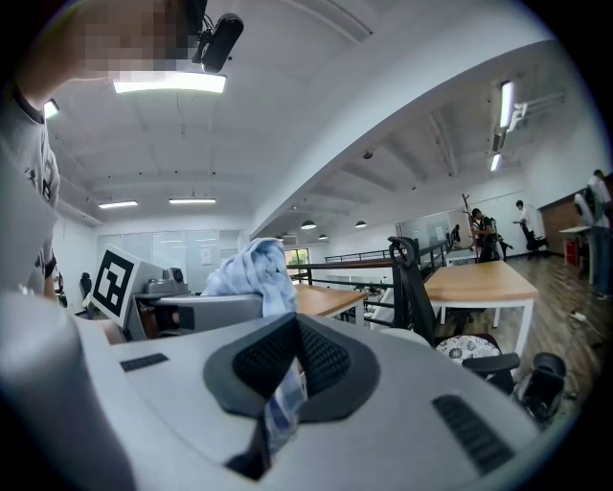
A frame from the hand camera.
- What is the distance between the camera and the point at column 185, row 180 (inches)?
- Somewhere near 120.7 inches.
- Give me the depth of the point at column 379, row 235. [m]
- That's 5.810 meters.
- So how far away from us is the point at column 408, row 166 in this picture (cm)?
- I'd estimate 354.0 centimeters.
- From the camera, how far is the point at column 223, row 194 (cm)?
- Approximately 416.3 centimeters.
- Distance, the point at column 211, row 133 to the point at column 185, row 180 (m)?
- 1.715 meters or so.
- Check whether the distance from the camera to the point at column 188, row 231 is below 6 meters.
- Yes.
